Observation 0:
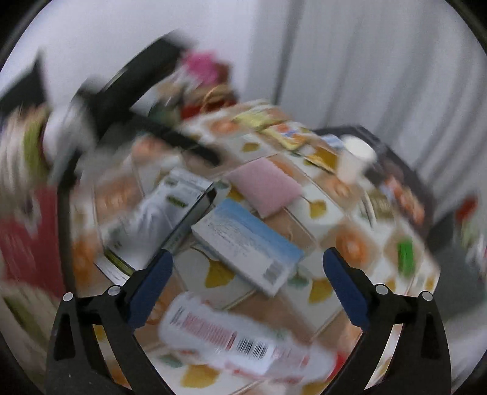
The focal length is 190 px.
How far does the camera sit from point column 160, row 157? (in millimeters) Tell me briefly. Looks like 311mm.
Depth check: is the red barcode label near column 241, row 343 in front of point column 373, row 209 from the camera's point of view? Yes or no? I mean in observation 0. yes
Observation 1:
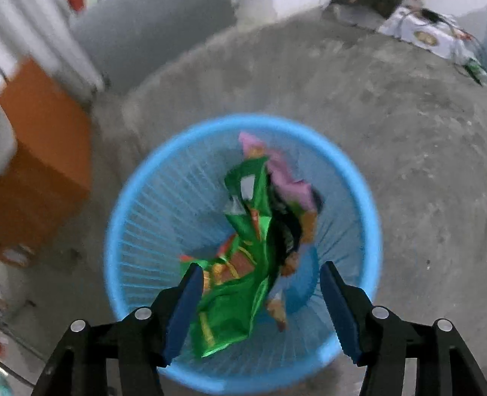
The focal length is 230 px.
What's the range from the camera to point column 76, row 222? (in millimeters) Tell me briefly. Looks like 537mm.
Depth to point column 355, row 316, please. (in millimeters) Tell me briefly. Close to 66mm.
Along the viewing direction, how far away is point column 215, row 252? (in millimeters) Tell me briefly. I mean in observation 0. It's 217mm away.
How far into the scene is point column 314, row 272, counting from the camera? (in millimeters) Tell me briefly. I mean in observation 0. Point column 314, row 272 sits about 223mm away.
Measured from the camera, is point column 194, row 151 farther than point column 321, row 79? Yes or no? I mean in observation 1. no
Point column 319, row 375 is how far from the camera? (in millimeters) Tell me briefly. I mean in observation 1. Its depth is about 274mm.
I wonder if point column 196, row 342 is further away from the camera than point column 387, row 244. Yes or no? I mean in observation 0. no
